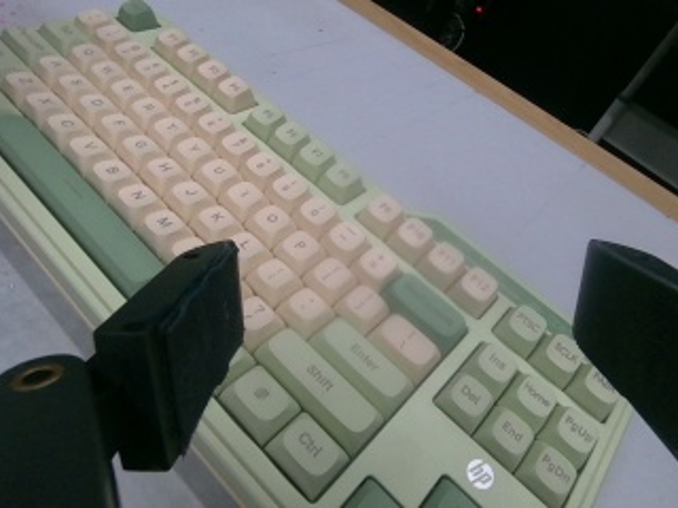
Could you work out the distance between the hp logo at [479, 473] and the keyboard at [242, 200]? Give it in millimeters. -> 148 mm
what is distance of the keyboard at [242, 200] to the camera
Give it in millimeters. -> 213 mm
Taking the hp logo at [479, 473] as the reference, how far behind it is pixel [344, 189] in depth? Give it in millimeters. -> 68 mm
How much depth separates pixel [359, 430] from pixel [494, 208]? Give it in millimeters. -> 158 mm
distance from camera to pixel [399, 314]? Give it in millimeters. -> 193 mm
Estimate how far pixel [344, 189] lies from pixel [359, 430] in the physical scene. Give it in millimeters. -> 117 mm
